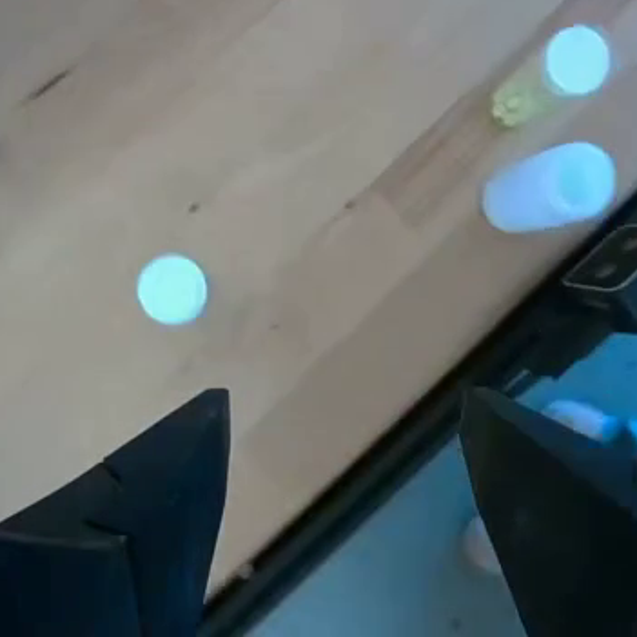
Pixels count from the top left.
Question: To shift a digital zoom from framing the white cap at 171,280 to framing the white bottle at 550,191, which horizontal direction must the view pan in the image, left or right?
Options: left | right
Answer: right

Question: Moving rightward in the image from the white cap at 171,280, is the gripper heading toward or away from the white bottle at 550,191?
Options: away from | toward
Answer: toward

